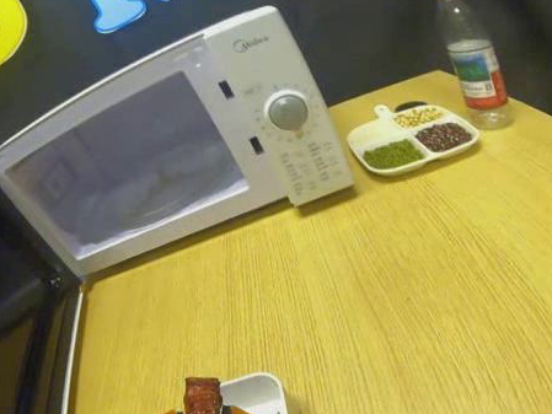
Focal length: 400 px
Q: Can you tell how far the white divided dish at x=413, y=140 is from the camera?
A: 48.7cm.
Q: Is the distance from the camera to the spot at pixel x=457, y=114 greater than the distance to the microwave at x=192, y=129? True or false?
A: True.
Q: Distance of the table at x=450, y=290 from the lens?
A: 29.0cm.
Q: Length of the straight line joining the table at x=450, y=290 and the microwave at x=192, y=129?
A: 32.6cm.
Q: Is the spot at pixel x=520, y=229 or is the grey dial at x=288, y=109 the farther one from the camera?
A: The grey dial at x=288, y=109.
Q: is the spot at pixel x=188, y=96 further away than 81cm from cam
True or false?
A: False.
